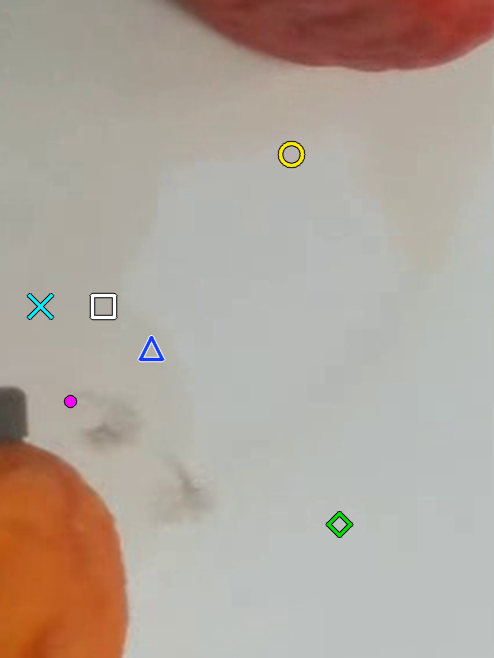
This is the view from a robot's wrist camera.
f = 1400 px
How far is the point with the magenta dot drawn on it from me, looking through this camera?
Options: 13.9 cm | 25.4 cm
25.4 cm
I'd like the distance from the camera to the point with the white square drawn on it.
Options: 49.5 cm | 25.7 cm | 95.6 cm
25.7 cm
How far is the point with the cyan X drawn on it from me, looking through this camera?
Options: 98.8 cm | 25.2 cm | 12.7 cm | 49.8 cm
25.2 cm
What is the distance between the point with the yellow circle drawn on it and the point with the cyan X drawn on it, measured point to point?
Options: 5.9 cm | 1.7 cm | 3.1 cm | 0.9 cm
5.9 cm
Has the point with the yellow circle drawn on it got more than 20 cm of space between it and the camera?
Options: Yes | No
Yes
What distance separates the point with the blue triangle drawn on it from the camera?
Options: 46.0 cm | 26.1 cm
26.1 cm
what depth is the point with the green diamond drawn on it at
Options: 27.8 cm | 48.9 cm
27.8 cm
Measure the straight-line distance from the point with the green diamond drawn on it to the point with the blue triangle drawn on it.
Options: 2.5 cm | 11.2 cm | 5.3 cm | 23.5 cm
5.3 cm
